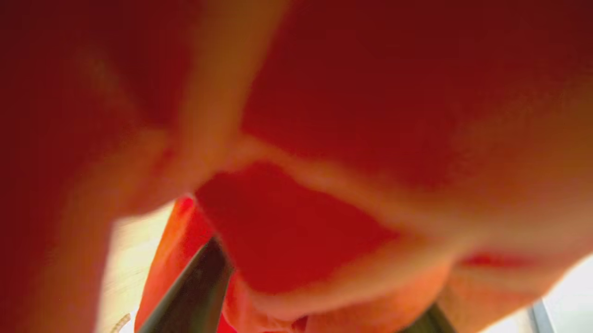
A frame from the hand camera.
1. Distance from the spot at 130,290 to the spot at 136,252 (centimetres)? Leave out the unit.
11.2
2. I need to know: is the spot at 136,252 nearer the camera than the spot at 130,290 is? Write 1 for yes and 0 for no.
0
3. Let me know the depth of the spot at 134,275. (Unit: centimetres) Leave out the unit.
54.3
